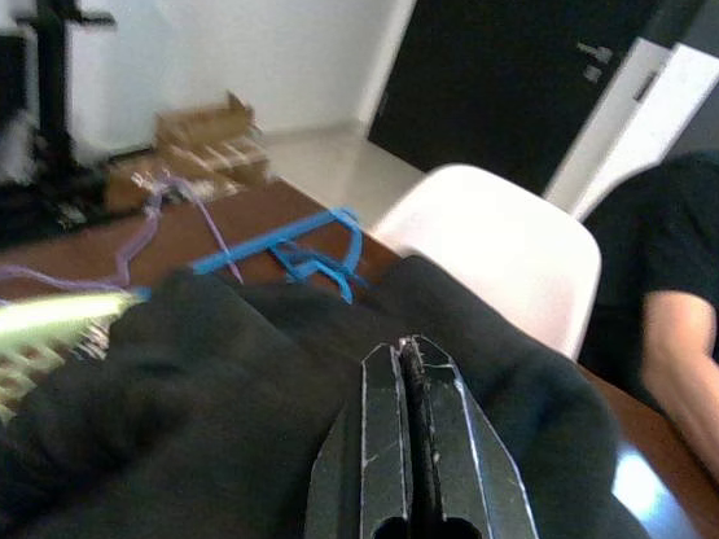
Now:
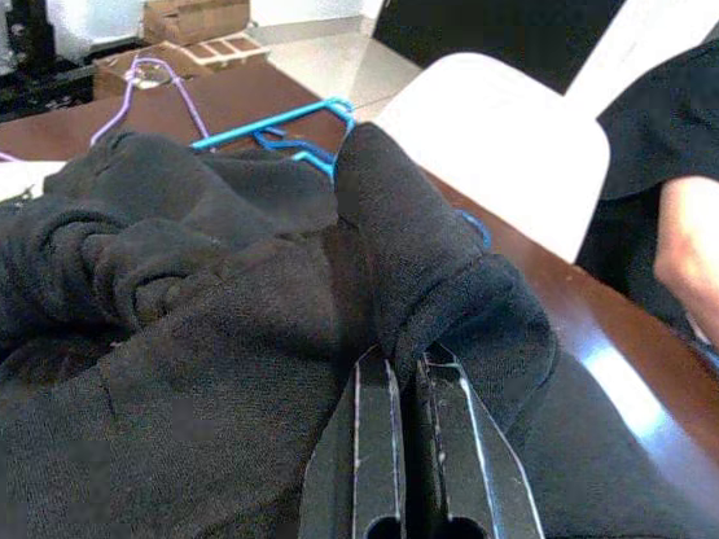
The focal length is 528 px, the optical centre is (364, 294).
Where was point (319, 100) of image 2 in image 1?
[326, 210]
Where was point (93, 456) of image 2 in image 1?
out of view
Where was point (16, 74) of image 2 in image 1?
[35, 181]
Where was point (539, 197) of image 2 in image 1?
[537, 299]
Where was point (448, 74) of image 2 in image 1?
[448, 183]
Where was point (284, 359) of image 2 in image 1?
hidden
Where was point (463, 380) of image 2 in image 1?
on the gripper
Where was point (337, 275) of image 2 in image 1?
hidden
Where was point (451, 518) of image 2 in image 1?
on the gripper
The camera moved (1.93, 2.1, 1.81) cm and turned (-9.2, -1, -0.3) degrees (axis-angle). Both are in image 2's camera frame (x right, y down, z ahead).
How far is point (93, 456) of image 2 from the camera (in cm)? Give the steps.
In image 1: out of view, so can't triangulate
Depth ~ 10.6 cm
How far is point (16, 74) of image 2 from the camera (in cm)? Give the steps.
In image 1: (35, 181)
Lens distortion: small
Without the rotation = (35, 181) rotated by (9.2, 1, 0.3) degrees = (33, 88)
Parallax in x = 33 - 16 = 17 px
Pixels from centre = 33 - 364 = -331 px
Depth = (focal length * move right - pixels from centre * move ahead) / parallax = (528 * 1.93 - (-331) * 1.81) / 17 = (1019.04 - (-599.11)) / 17 = 1618.15 / 17 = 95.2 cm
